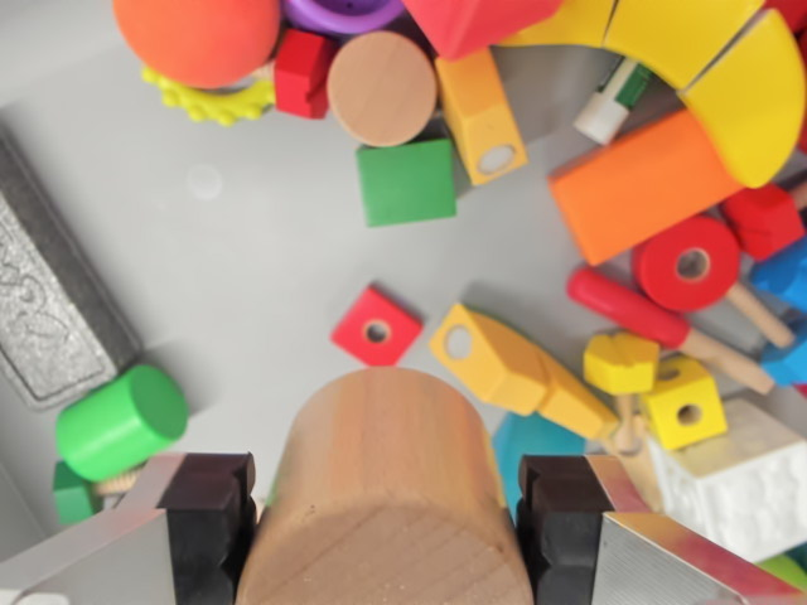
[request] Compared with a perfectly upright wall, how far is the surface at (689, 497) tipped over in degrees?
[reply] 6 degrees
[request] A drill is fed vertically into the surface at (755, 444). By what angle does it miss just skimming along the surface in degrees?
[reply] 3 degrees
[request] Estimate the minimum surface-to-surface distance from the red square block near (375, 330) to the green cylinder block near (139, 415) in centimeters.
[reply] 8cm
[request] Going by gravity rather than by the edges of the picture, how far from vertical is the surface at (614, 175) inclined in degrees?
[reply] 88 degrees
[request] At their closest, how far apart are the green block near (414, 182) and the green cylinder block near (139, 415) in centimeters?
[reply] 13cm
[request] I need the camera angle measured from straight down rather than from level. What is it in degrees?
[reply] 17 degrees
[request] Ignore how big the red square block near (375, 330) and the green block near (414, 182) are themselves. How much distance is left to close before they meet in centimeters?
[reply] 4cm
